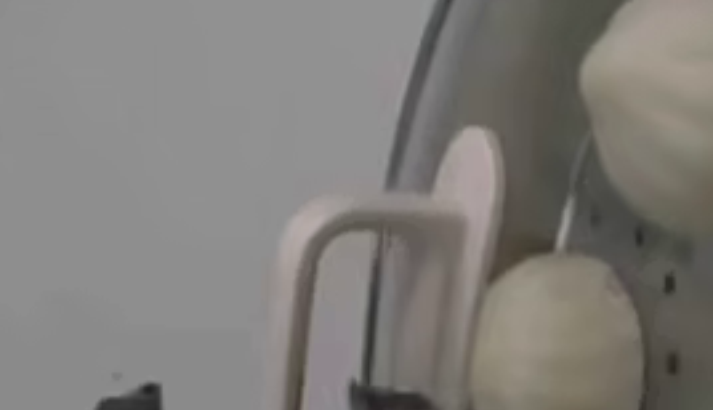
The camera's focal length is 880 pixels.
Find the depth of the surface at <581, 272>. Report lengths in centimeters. 31.2 centimeters
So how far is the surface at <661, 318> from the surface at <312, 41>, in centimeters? 27.3 centimeters
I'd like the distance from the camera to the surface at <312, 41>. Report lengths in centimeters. 50.1 centimeters
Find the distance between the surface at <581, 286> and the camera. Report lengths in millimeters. 307 millimeters
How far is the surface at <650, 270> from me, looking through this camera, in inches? 11.8 inches
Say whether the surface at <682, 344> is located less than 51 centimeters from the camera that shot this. Yes
